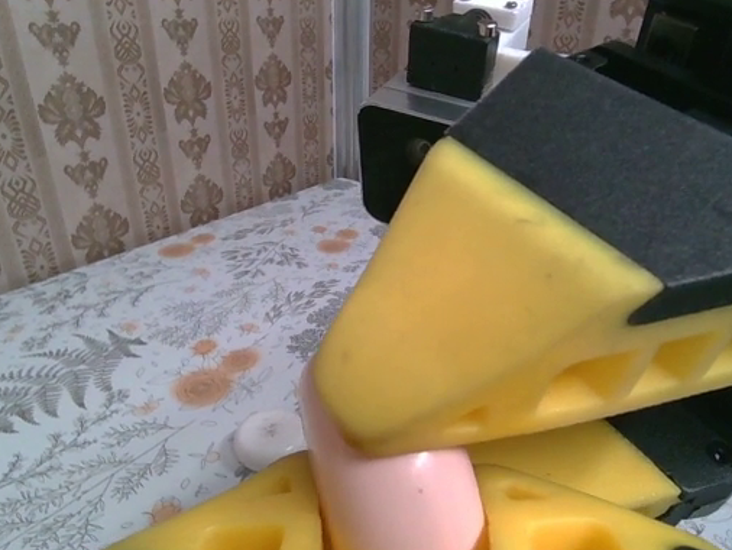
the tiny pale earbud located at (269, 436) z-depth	37 cm.
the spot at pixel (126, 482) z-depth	36 cm.
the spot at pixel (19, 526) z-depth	33 cm.
